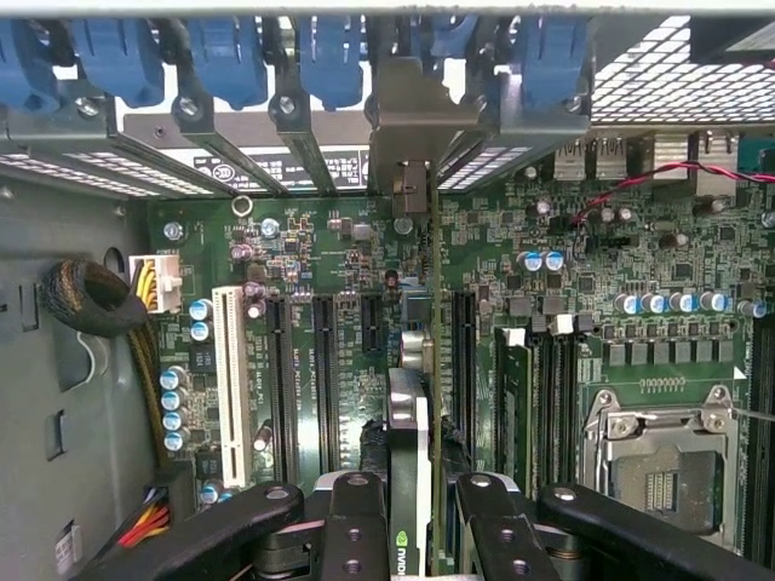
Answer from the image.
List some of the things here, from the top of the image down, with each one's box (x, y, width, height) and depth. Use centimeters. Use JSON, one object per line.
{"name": "blue plastic clip", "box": [431, 15, 47, 43], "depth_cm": 9.2}
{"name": "blue plastic clip", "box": [299, 16, 64, 94], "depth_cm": 8.9}
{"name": "blue plastic clip", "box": [517, 16, 70, 93], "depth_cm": 8.9}
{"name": "blue plastic clip", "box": [186, 17, 82, 93], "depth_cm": 8.5}
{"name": "blue plastic clip", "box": [71, 18, 94, 90], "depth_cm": 8.4}
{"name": "green motherboard", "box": [149, 178, 625, 373], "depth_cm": 20.0}
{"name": "white power connector", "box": [130, 254, 53, 59], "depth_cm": 19.1}
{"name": "black cable bundle", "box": [41, 259, 126, 205], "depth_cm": 14.8}
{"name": "white expansion slot", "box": [212, 287, 40, 201], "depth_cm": 19.7}
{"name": "metal CPU socket", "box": [581, 385, 158, 163], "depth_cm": 22.4}

